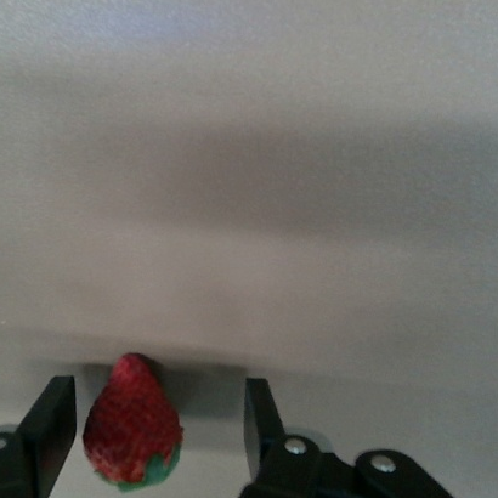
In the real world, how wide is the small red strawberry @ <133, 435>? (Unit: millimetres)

I'd put it at 28 mm.

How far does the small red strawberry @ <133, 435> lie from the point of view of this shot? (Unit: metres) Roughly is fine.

Its depth is about 0.13 m.

